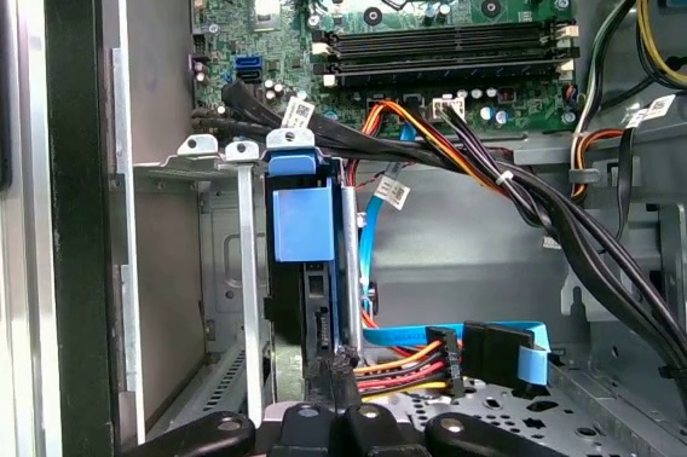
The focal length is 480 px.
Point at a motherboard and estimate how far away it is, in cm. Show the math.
Pixel: (344, 4)
Endpoints: (192, 15), (572, 15)
Apparent size = 572 - 192 = 380 px
Physical size ≈ 24.5 cm
Distance = focal length · physical size / apparent size = 480 · 24.5 / 380 = 30.9 cm
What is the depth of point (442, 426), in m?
0.108
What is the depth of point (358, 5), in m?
0.311
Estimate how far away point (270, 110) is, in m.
0.251
